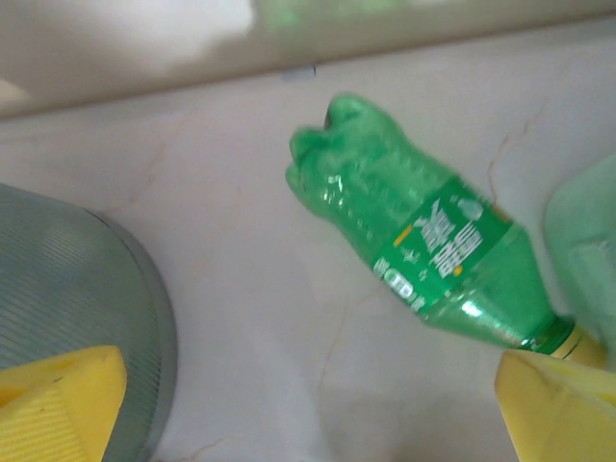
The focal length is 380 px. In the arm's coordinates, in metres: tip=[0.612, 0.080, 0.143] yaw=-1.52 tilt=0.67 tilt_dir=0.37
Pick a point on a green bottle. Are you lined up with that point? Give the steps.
Green bottle: pixel (456, 260)
Spot straight below the gripper: (362, 326)
Offset right in the image ≈ 0.044 m
Offset up in the image ≈ 0.032 m
Image right, in the arm's axes = (cos(yaw), sin(yaw)) = (cos(-1.52), sin(-1.52)) = (0.051, -0.999)
Image up, in the arm's axes = (-sin(yaw), cos(yaw)) = (0.999, 0.051)
Move = offset right × image right + offset up × image up = 0.044 × (0.051, -0.999) + 0.032 × (0.999, 0.051) = (0.034, -0.042) m
Target = tip + move = (0.612, 0.080) + (0.034, -0.042) = (0.646, 0.038) m
Distance to move = √(0.034² + (-0.042)²) = 0.054 m
Lined up (within 0.02 m)? 0.054 ≥ 0.02, so no
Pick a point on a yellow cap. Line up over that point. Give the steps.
Yellow cap: pixel (580, 348)
Spot straight below the gripper: (362, 326)
Offset right in the image ≈ 0.091 m
Offset up in the image ≈ -0.003 m
Image right, in the arm's axes = (cos(yaw), sin(yaw)) = (cos(-1.52), sin(-1.52)) = (0.051, -0.999)
Image up, in the arm's axes = (-sin(yaw), cos(yaw)) = (0.999, 0.051)
Move = offset right × image right + offset up × image up = 0.091 × (0.051, -0.999) + (-0.003) × (0.999, 0.051) = (0.002, -0.091) m
Target = tip + move = (0.612, 0.080) + (0.002, -0.091) = (0.614, -0.011) m
Distance to move = √(0.002² + (-0.091)²) = 0.091 m
Already lined up (within 0.02 m)? 0.091 ≥ 0.02, so no
